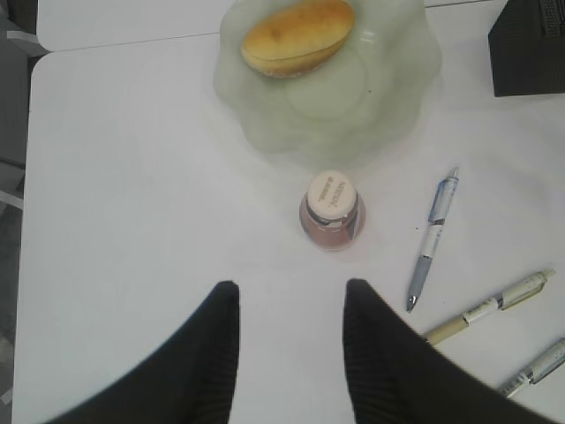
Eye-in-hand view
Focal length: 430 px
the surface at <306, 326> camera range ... 426 mm
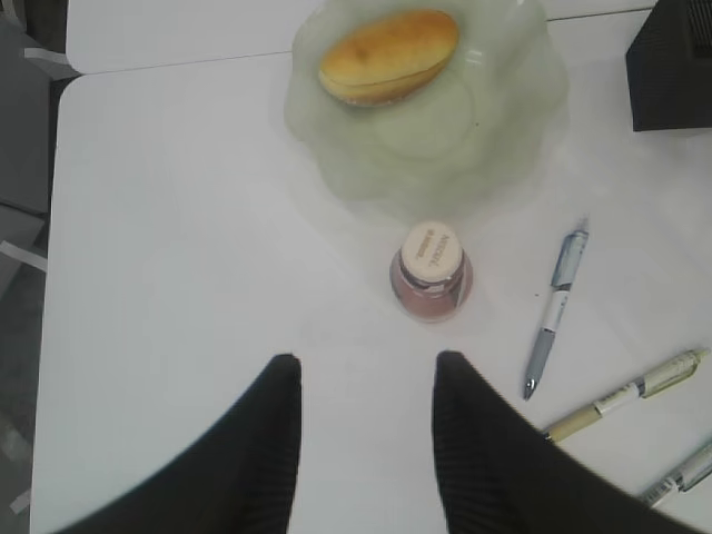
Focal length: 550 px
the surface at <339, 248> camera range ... 464 mm
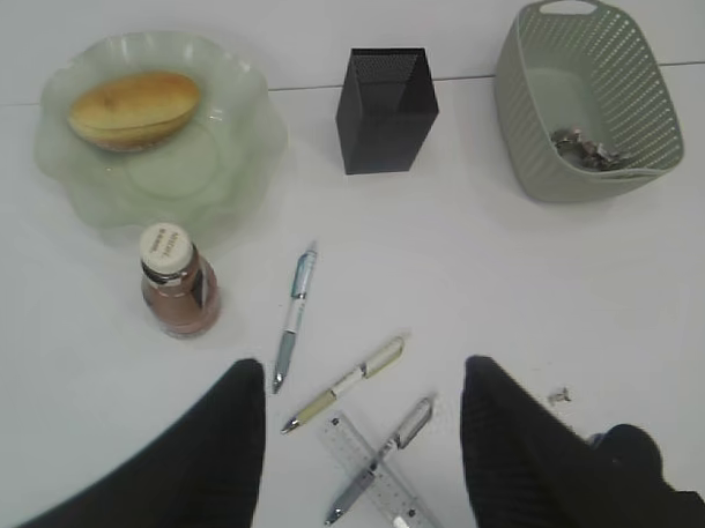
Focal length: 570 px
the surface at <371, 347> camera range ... 537 mm
